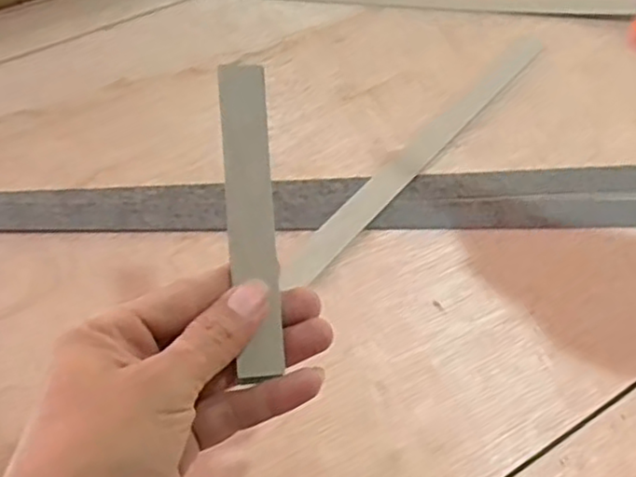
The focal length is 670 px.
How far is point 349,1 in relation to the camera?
1.785 ft

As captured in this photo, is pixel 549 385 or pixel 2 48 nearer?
pixel 549 385

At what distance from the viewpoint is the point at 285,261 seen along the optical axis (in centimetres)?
39.4

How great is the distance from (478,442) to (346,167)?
0.625 ft

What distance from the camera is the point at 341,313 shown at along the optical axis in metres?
0.378

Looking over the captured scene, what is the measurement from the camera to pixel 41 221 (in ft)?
1.322

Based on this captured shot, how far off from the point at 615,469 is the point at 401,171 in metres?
0.210

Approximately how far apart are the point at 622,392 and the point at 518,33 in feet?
0.970

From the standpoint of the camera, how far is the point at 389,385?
14.01 inches

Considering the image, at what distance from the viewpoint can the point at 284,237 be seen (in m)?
0.405

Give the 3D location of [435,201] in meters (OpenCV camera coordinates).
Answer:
(0.074, -0.023, 0.425)

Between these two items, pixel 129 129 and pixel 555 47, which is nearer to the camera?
pixel 129 129

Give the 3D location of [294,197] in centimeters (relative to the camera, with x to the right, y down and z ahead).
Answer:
(-1.5, -2.5, 42.0)

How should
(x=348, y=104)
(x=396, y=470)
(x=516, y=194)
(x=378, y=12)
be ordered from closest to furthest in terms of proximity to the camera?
(x=396, y=470), (x=516, y=194), (x=348, y=104), (x=378, y=12)

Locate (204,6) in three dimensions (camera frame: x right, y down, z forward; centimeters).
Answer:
(-8.9, -18.3, 53.0)

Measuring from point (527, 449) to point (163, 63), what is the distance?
353 millimetres

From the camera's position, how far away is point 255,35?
0.511 m

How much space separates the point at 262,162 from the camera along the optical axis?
294 mm

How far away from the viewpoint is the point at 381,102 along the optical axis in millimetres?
480

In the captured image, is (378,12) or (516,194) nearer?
(516,194)

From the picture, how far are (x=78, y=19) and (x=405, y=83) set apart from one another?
0.253 metres

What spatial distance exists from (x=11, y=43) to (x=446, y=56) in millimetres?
324

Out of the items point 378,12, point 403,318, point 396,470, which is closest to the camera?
point 396,470
